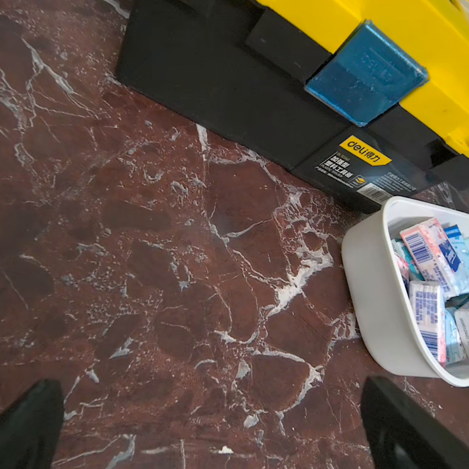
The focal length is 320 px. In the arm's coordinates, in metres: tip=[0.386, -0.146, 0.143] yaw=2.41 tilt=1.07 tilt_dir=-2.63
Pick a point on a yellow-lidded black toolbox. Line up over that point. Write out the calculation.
Yellow-lidded black toolbox: at (324, 27)
Spot straight below the gripper: (103, 395)
Offset right in the image: about 0.071 m
Offset up in the image: about 0.194 m
Image right, in the arm's axes = (cos(yaw), sin(yaw)) = (cos(2.41), sin(2.41)) = (-0.744, 0.668)
Image up, in the arm's axes = (-sin(yaw), cos(yaw)) = (-0.668, -0.744)
Move = offset right * image right + offset up * image up = 0.071 * (-0.744, 0.668) + 0.194 * (-0.668, -0.744) = (-0.182, -0.097) m
Goal = tip + move = (0.386, -0.146) + (-0.182, -0.097) = (0.204, -0.243) m
Distance to move = sqrt((-0.182)^2 + (-0.097)^2) = 0.206 m
Lined up before moving (within 0.02 m)? 0.206 >= 0.02, so no
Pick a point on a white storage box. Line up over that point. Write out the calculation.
White storage box: at (376, 303)
Spot straight below the gripper: (103, 395)
Offset right in the image: about 0.225 m
Offset up in the image: about 0.071 m
Image right, in the arm's axes = (cos(yaw), sin(yaw)) = (cos(2.41), sin(2.41)) = (-0.744, 0.668)
Image up, in the arm's axes = (-sin(yaw), cos(yaw)) = (-0.668, -0.744)
Move = offset right * image right + offset up * image up = 0.225 * (-0.744, 0.668) + 0.071 * (-0.668, -0.744) = (-0.215, 0.097) m
Goal = tip + move = (0.386, -0.146) + (-0.215, 0.097) = (0.171, -0.049) m
Distance to move = sqrt((-0.215)^2 + 0.097^2) = 0.236 m
Lined up before moving (within 0.02 m)? 0.236 >= 0.02, so no
